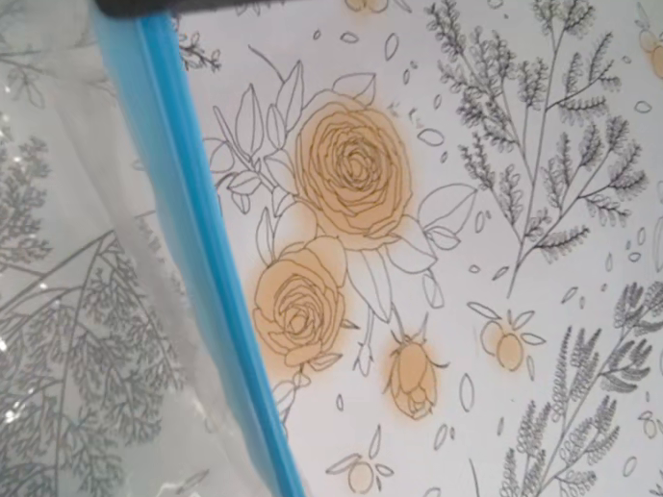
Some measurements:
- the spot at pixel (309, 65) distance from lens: 17.9 centimetres
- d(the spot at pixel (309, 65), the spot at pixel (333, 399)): 8.4 centimetres
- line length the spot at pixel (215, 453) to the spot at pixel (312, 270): 5.0 centimetres
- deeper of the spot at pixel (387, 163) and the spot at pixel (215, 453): the spot at pixel (387, 163)
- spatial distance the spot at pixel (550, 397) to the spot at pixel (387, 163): 8.6 centimetres
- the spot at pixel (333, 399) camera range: 16.6 centimetres
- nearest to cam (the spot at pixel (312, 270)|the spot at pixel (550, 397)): the spot at pixel (312, 270)
